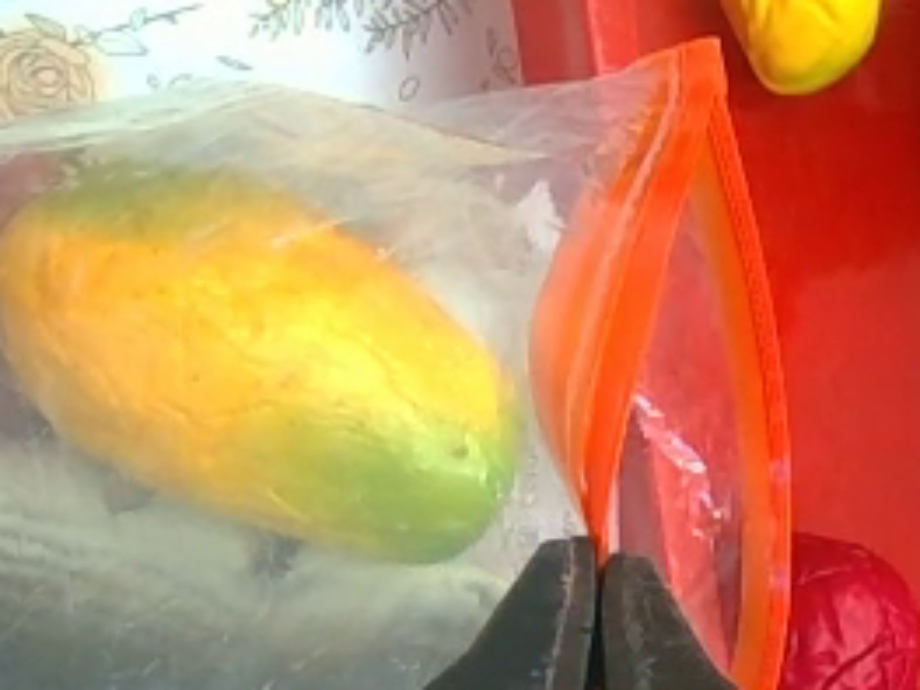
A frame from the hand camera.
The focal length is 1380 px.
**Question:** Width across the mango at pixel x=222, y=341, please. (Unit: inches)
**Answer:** Somewhere near 2.4 in.

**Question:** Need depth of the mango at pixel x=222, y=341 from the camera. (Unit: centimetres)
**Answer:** 25.3 cm, roughly.

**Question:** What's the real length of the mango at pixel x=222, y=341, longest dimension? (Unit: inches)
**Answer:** It comes to about 4.2 in.

